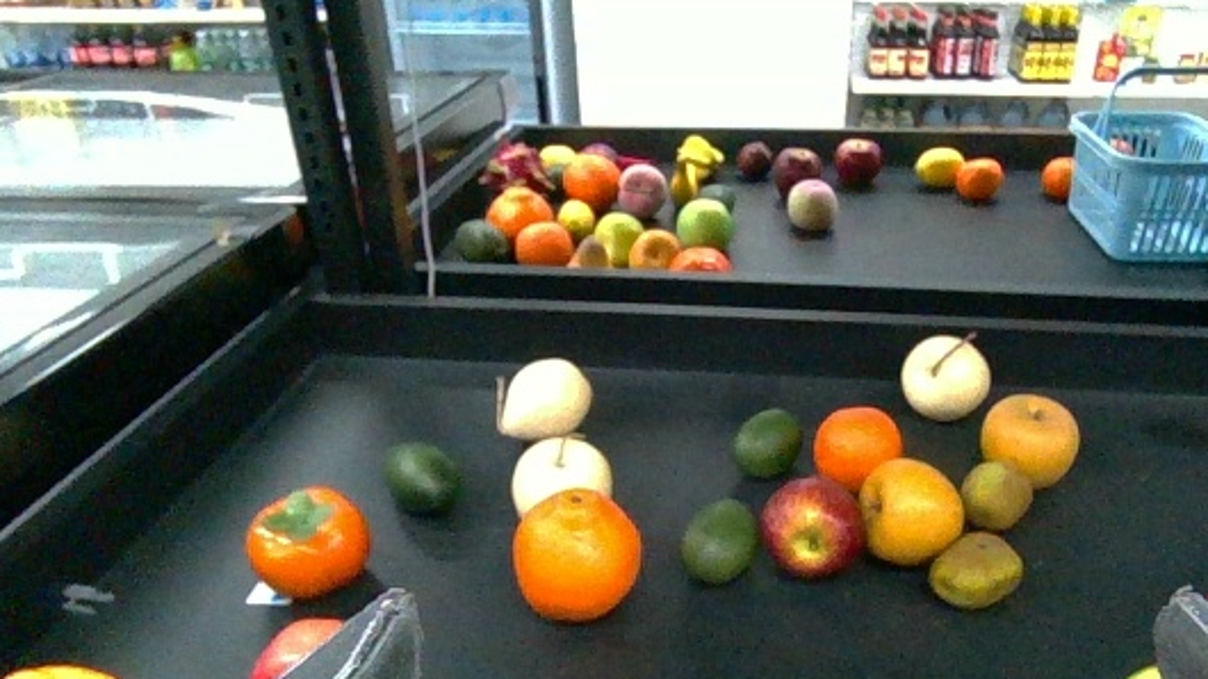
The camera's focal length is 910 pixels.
Which way, right or left in the image, would the red apple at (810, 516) be shoved if the orange at (577, 543) were pushed straight into it?
=> right
Looking at a see-through print of this image from behind, is the orange at (577, 543) to the right or left of the red apple?
=> right
